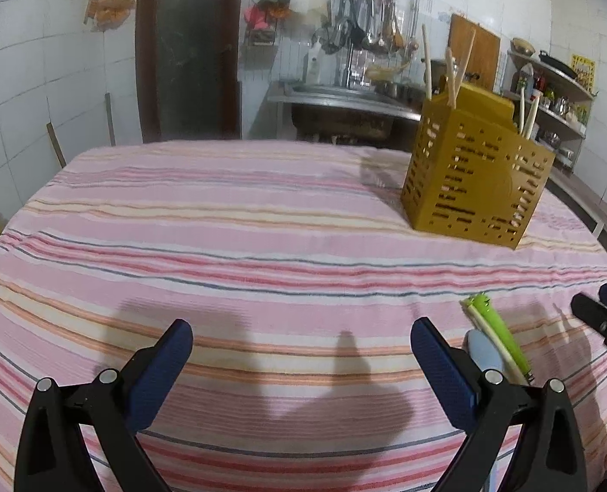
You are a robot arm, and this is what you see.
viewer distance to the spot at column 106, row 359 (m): 0.119
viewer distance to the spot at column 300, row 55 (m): 1.157
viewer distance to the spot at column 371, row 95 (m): 1.124
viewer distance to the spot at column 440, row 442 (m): 0.103
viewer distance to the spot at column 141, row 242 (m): 0.199
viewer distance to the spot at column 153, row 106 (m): 1.256
